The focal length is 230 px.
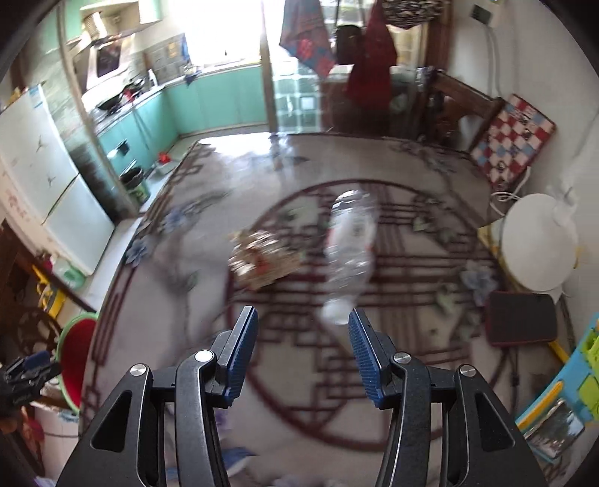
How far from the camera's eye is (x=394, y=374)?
7.2 centimetres

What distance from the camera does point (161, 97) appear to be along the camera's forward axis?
1.771 m

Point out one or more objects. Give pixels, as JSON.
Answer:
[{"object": "clear plastic bottle", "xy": [350, 255]}]

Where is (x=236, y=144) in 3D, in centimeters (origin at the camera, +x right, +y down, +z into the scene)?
(-16.3, -27.6, 52.9)

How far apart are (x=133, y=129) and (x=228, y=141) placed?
1856mm

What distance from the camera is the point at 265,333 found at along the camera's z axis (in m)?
0.258

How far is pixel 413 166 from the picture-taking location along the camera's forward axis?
1.480 feet

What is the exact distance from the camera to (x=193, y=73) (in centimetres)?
173.7

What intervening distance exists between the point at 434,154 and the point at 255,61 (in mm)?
2263

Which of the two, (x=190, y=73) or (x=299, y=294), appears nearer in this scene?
(x=299, y=294)

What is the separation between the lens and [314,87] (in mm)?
858

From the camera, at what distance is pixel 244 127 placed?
228.9 centimetres

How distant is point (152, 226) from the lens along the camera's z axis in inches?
14.75

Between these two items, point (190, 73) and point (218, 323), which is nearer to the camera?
point (218, 323)

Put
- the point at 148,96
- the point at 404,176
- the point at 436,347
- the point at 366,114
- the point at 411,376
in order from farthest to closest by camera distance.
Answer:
the point at 148,96 > the point at 366,114 > the point at 404,176 > the point at 436,347 > the point at 411,376

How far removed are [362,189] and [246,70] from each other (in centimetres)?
229.0

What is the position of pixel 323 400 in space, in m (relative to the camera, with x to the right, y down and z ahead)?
(0.025, 0.157, 0.209)

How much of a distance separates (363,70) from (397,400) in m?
0.992
